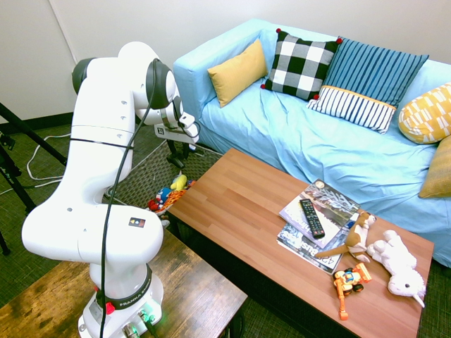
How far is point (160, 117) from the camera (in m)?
0.974
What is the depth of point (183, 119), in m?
1.088
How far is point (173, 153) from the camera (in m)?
1.234
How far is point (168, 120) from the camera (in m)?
0.987
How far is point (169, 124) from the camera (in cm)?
109.7
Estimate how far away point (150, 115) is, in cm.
96.5
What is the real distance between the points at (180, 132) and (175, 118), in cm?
14.6
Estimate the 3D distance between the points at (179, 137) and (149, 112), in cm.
21.3
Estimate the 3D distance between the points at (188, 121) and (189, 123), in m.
0.009
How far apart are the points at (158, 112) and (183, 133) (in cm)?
18.4
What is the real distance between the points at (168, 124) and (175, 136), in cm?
7.0
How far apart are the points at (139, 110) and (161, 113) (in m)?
0.080
